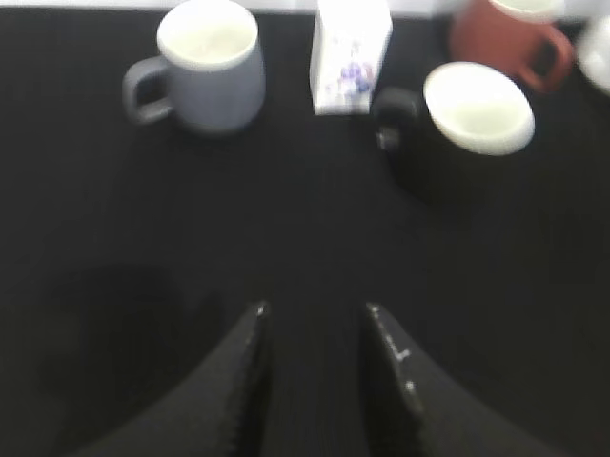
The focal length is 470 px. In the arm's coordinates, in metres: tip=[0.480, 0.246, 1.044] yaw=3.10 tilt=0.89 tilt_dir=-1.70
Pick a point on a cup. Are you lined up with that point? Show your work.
Cup: at (467, 125)
Spot straight below the gripper: (272, 426)
Gap right in the picture ~ 0.137 m
Gap up in the picture ~ 0.210 m
Picture right, in the arm's axes = (cos(yaw), sin(yaw)) = (cos(3.10), sin(3.10)) = (-0.999, 0.042)
Picture up, in the arm's axes = (-sin(yaw), cos(yaw)) = (-0.042, -0.999)
Move = gap right * picture right + gap up * picture up = 0.137 * (-0.999, 0.042) + 0.210 * (-0.042, -0.999) = (-0.146, -0.204) m
New position = tip + move = (0.480, 0.246) + (-0.146, -0.204) = (0.334, 0.042) m
Distance to move = sqrt((-0.146)**2 + (-0.204)**2) = 0.251 m
Lined up (within 0.02 m)? 0.251 >= 0.02, so no
